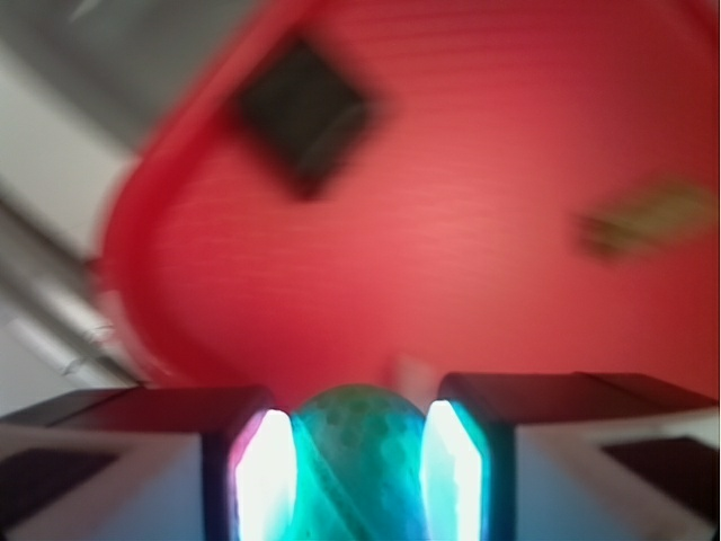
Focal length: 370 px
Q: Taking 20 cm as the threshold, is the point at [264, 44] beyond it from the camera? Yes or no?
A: no
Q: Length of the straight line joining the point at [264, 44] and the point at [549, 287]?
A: roughly 15.5 cm
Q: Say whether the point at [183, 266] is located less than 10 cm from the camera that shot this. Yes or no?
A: no
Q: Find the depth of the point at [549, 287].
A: roughly 15.6 cm
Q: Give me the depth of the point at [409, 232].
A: roughly 15.4 cm
